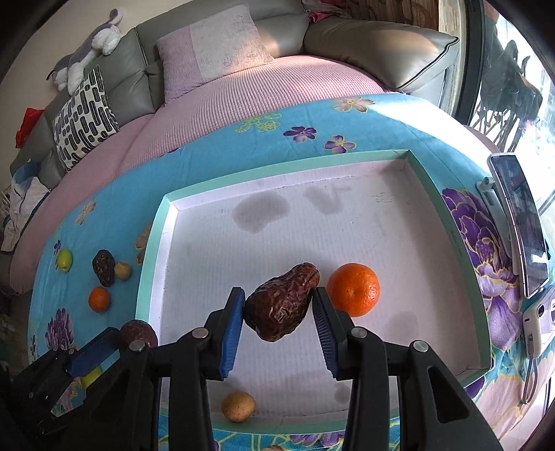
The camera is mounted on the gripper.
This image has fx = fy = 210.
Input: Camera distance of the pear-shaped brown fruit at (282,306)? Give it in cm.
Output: 10.6 centimeters.
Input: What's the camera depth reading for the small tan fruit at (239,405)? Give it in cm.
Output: 11.5 centimeters.
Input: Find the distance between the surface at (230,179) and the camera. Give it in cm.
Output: 22.3 centimeters.
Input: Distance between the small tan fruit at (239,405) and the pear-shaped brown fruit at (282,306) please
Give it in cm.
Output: 8.8 centimeters.
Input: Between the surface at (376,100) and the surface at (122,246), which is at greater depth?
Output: The surface at (376,100).
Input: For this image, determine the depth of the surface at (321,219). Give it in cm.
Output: 20.1 centimeters.
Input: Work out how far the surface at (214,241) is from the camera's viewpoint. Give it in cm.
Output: 21.4 centimeters.
